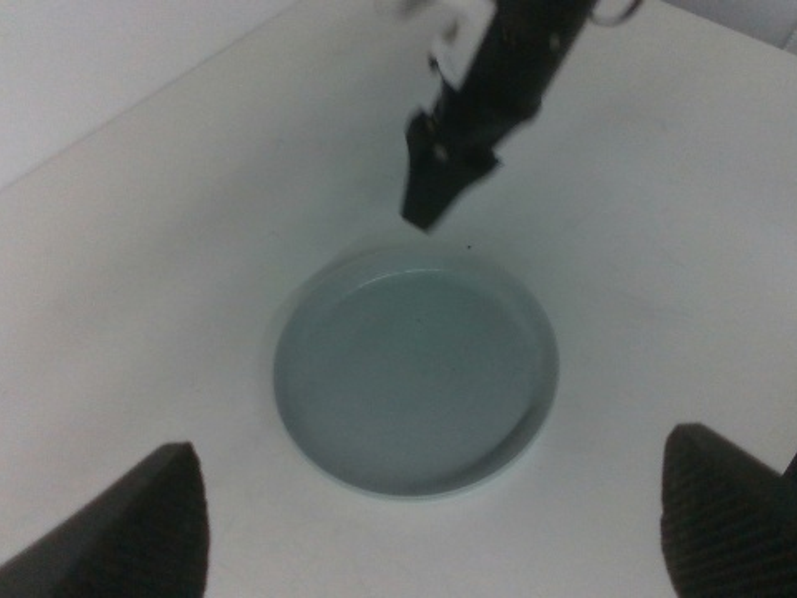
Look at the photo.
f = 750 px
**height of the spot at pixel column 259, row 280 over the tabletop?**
0.000 m

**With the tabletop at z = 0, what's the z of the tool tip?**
0.330 m

